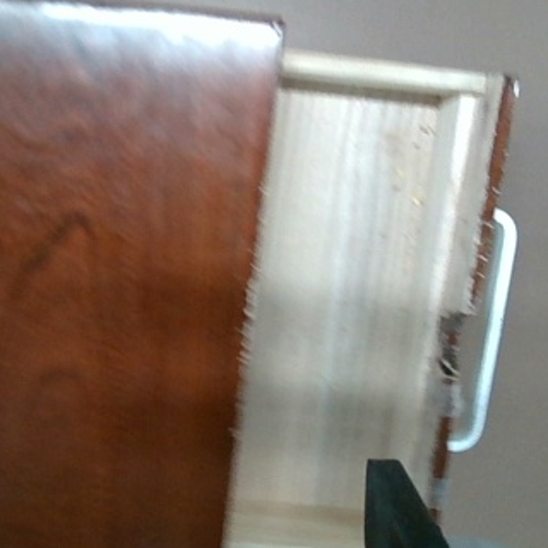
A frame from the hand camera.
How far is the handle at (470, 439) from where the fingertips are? About 0.35 m straight-line.
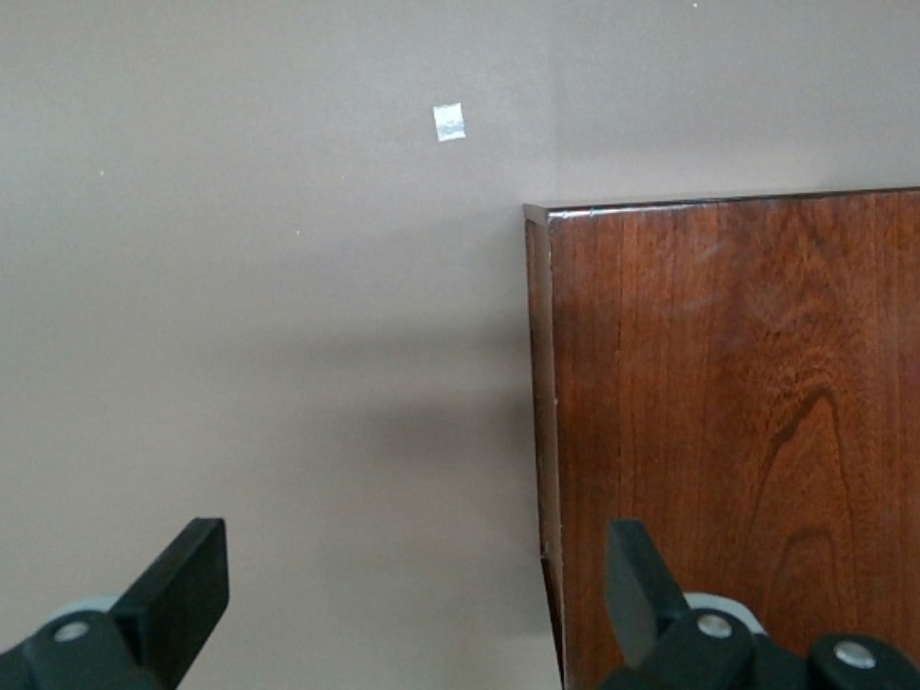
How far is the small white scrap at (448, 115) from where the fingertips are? About 0.45 m straight-line.
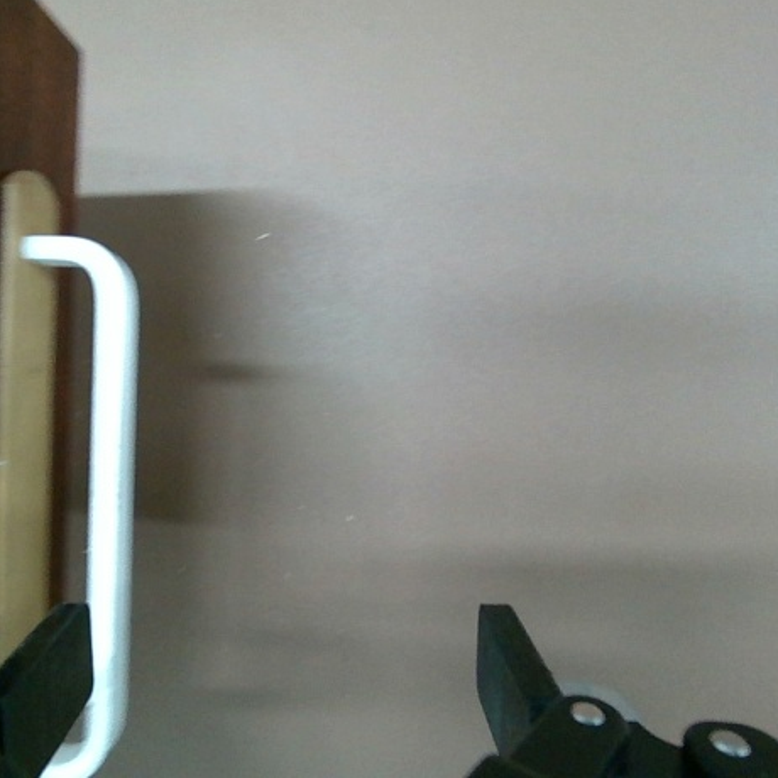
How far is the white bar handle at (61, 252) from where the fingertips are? About 0.13 m straight-line.
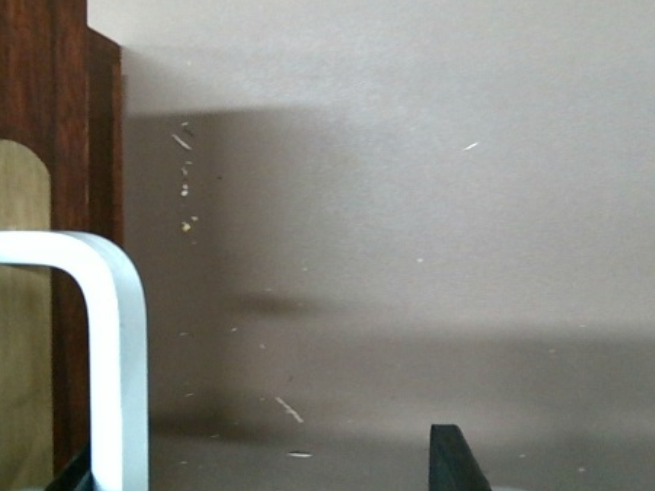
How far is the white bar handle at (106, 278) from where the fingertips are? About 0.08 m straight-line.
